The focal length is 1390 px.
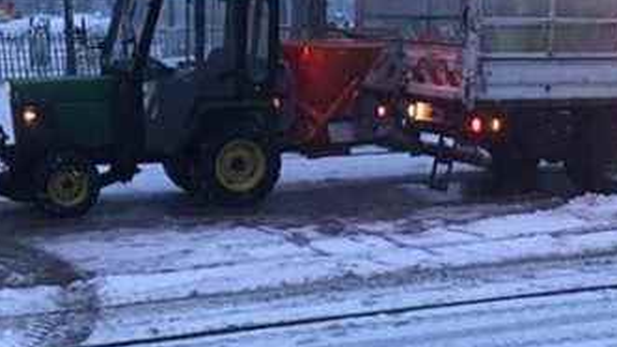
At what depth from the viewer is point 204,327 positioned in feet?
26.4

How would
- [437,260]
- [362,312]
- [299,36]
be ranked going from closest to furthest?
[362,312]
[437,260]
[299,36]

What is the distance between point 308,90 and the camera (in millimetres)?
13167

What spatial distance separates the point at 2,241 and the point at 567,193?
5.53 m

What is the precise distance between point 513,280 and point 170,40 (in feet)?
14.6

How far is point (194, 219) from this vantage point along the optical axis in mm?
12024

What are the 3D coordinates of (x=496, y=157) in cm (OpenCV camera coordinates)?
(184, -15, 1352)

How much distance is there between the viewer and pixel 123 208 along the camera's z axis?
12818mm

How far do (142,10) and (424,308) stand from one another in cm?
494

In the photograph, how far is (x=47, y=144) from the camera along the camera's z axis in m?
12.1

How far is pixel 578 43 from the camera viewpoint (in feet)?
42.6

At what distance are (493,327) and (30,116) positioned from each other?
550cm

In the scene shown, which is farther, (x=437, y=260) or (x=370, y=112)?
(x=370, y=112)

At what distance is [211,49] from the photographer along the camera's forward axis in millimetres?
12327

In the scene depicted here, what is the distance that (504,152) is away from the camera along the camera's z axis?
1333 cm

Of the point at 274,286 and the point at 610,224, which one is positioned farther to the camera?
the point at 610,224

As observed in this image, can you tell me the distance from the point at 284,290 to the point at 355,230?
94.3 inches

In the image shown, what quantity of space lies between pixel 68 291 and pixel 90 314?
707 mm

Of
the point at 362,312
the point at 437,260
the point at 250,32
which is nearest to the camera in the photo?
the point at 362,312

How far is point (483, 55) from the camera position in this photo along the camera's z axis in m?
12.5

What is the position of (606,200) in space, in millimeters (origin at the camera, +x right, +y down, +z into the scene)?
(2695, 245, 12496)

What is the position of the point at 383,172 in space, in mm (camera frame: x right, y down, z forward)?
(816, -11, 15203)
